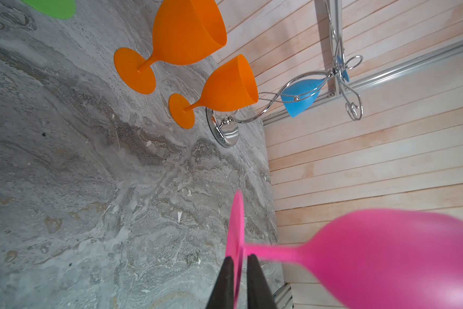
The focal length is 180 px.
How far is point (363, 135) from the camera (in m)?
0.771
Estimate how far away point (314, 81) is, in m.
0.500
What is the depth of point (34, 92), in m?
0.196
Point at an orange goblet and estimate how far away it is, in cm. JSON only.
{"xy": [230, 90], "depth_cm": 31.1}
